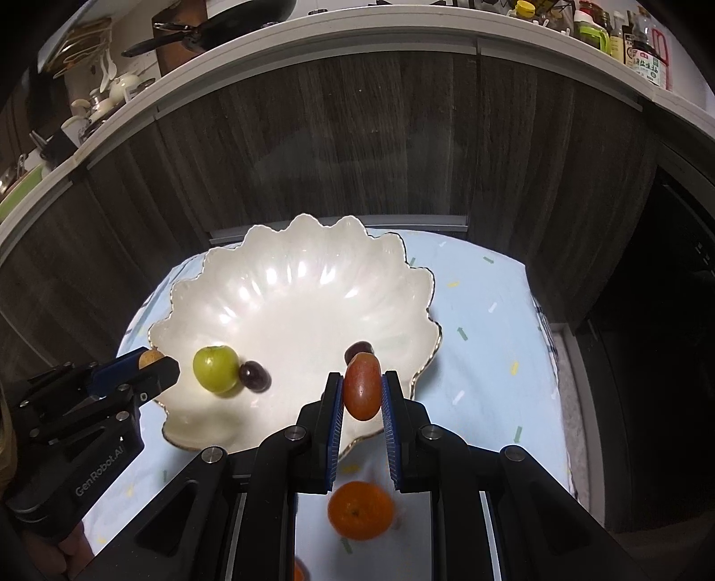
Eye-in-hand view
Prompt: What depth does the camera see the upright red oval fruit at pixel column 363, row 385 at?
[1] 10.8 cm
[2] 19.4 cm
Response: 1

Prompt: What depth does the camera see the point at column 466, row 150 at?
[1] 124.6 cm
[2] 37.7 cm
[3] 56.2 cm
[4] 83.7 cm
Response: 2

Prompt: What depth does the camera see the point at column 577, row 258 at?
[1] 102.7 cm
[2] 49.1 cm
[3] 23.5 cm
[4] 214.7 cm
Response: 2

